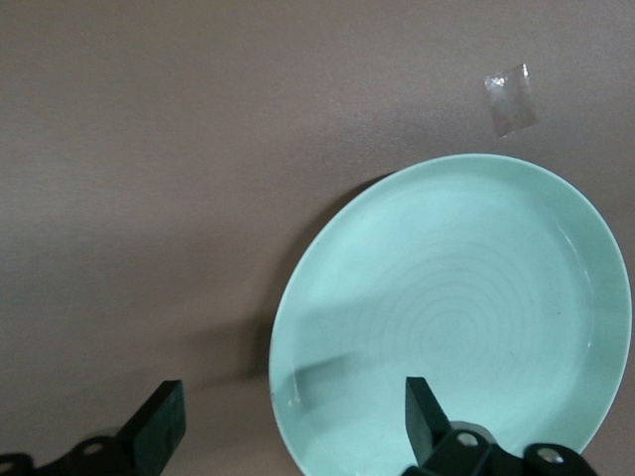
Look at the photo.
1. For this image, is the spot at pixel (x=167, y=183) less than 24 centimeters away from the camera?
yes
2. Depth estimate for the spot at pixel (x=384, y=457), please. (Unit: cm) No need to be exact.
20 centimeters
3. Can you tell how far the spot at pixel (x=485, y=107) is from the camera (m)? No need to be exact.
0.18 meters
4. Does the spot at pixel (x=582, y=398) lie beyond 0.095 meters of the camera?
yes
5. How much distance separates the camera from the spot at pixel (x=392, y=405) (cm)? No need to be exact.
19 centimeters
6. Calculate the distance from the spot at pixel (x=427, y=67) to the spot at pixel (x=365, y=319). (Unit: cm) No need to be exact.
12 centimeters
